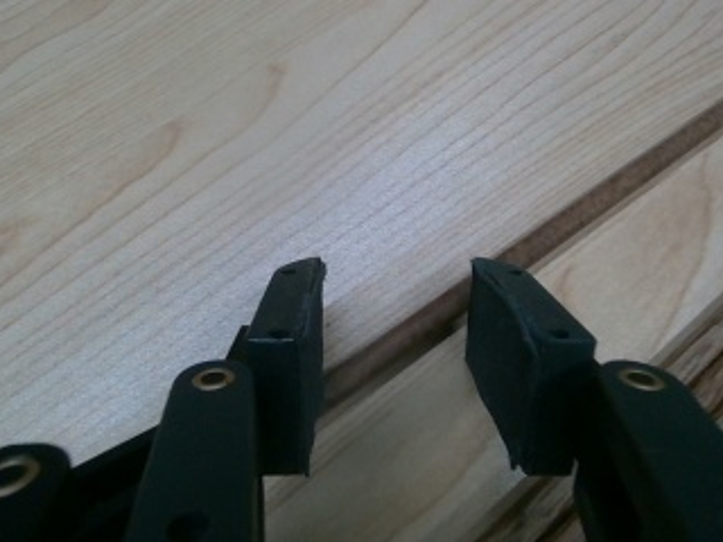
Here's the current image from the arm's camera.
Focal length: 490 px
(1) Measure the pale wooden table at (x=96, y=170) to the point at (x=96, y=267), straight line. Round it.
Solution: About 3 centimetres
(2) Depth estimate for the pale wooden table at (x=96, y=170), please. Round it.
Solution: About 13 centimetres
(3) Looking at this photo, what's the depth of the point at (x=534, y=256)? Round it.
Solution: About 12 centimetres
